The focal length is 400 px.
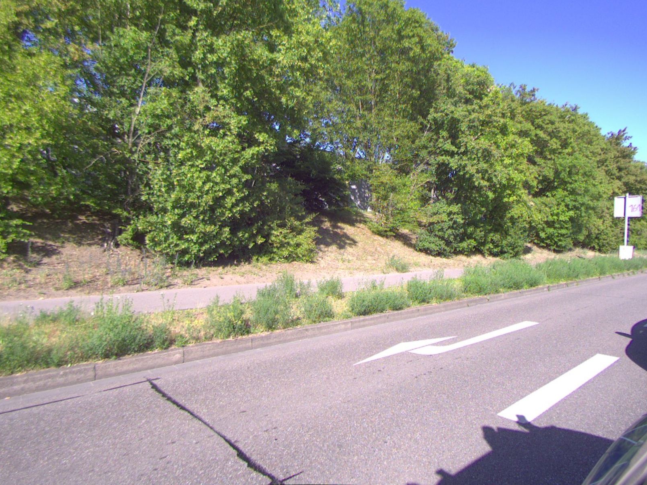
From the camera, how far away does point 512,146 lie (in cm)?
1835

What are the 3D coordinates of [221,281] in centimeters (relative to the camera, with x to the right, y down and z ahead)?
(-257, 94, 1002)

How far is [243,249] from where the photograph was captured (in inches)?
482

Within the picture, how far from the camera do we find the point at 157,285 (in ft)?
29.3

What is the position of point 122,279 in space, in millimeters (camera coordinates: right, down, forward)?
(-4355, 775, 8574)

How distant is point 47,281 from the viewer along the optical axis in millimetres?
7968

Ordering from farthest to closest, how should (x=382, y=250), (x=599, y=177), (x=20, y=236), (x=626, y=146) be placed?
(x=626, y=146), (x=599, y=177), (x=382, y=250), (x=20, y=236)

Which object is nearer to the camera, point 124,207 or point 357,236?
point 124,207

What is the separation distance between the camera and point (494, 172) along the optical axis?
57.0 feet

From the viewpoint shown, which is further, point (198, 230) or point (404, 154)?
point (404, 154)

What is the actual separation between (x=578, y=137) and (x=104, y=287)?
104ft

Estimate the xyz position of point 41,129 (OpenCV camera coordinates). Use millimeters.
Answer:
(-6559, -2539, 9099)

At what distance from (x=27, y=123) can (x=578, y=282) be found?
1719 cm

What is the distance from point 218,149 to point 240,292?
3.42 metres

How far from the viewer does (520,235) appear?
21.8 metres

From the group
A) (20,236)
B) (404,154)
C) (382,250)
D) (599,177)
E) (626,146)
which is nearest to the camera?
(20,236)

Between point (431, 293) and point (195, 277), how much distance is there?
557cm

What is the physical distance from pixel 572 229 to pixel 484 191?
507 inches

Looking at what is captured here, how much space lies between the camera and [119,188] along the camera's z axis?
12160mm

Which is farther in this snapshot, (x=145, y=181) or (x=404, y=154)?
(x=404, y=154)

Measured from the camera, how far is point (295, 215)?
44.3ft

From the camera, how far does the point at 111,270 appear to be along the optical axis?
8.38 m

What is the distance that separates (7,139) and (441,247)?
15815 mm
